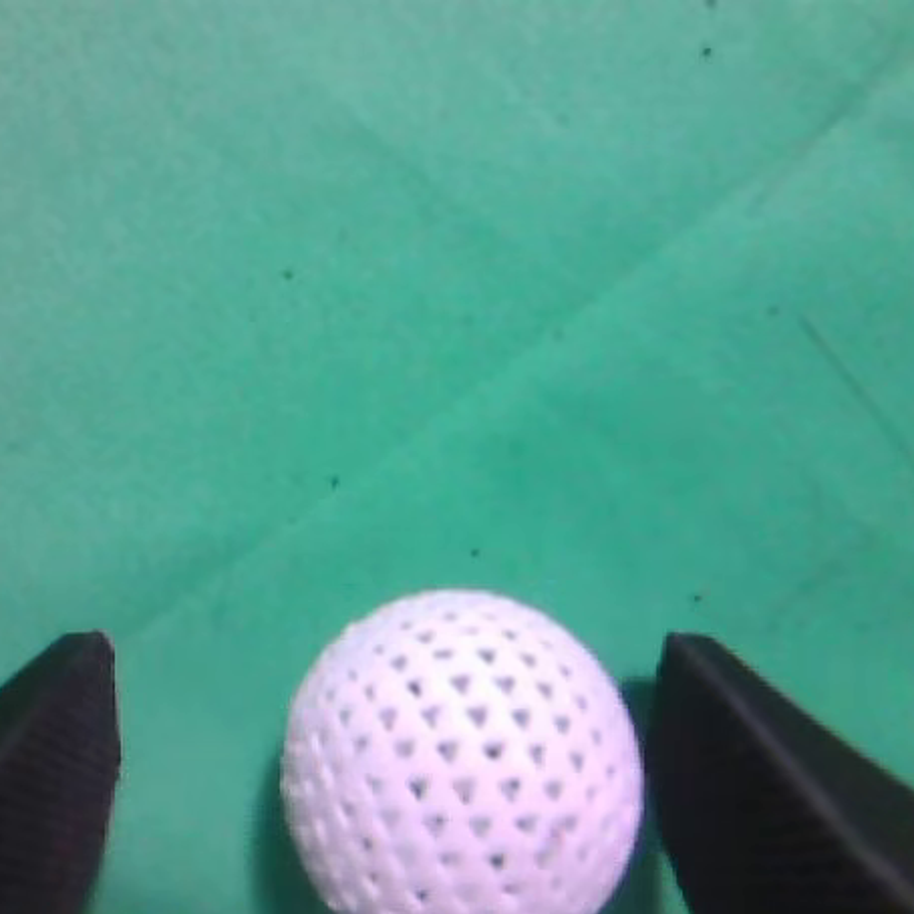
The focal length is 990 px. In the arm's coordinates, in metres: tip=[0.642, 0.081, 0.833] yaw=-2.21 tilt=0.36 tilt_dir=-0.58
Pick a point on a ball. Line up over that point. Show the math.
Ball: pixel (462, 770)
Spot straight below the gripper: (391, 710)
Gap right in the picture ≈ 0.008 m
Gap up in the picture ≈ 0.001 m
Picture right, in the arm's axes = (cos(yaw), sin(yaw)) = (cos(-2.21), sin(-2.21)) = (-0.597, -0.803)
Picture up, in the arm's axes = (-sin(yaw), cos(yaw)) = (0.803, -0.597)
Move = gap right × picture right + gap up × picture up = 0.008 × (-0.597, -0.803) + 0.001 × (0.803, -0.597) = (-0.004, -0.007) m
New position = tip + move = (0.642, 0.081) + (-0.004, -0.007) = (0.638, 0.074) m
Distance to move = √((-0.004)² + (-0.007)²) = 0.008 m
Lined up before moving (within 0.02 m)? 0.008 < 0.02, so yes
